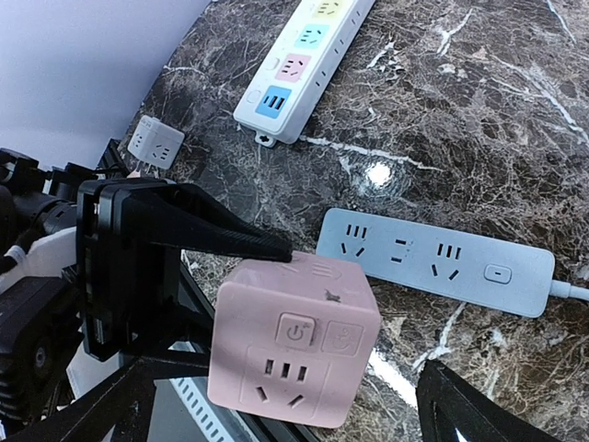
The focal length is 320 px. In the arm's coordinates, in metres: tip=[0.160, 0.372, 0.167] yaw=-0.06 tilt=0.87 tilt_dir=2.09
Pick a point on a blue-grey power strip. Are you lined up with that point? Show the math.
Blue-grey power strip: pixel (433, 260)
Where the gripper would land, going straight down: (311, 372)
Offset right in the image ≈ 0.031 m
Offset up in the image ≈ 0.050 m
Image right, in the arm's axes = (cos(yaw), sin(yaw)) = (cos(-0.06), sin(-0.06)) = (0.998, -0.060)
Image up, in the arm's axes = (-sin(yaw), cos(yaw)) = (0.060, 0.998)
Move = offset right · image right + offset up · image up = 0.031 · (0.998, -0.060) + 0.050 · (0.060, 0.998) = (0.034, 0.048) m
New position = tip + move = (0.160, 0.372) + (0.034, 0.048) = (0.194, 0.420) m
Length of the move = √(0.034² + 0.048²) = 0.059 m
Lined up (within 0.02 m)? 0.059 ≥ 0.02, so no
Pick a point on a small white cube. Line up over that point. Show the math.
Small white cube: pixel (154, 140)
Where the gripper would land, going straight down: (311, 372)
Offset right in the image ≈ -0.281 m
Offset up in the image ≈ 0.229 m
Image right, in the arm's axes = (cos(yaw), sin(yaw)) = (cos(-0.06), sin(-0.06)) = (0.998, -0.060)
Image up, in the arm's axes = (-sin(yaw), cos(yaw)) = (0.060, 0.998)
Move = offset right · image right + offset up · image up = -0.281 · (0.998, -0.060) + 0.229 · (0.060, 0.998) = (-0.267, 0.245) m
New position = tip + move = (0.160, 0.372) + (-0.267, 0.245) = (-0.107, 0.617) m
Length of the move = √((-0.267)² + 0.245²) = 0.362 m
Already lined up (within 0.02 m)? 0.362 ≥ 0.02, so no
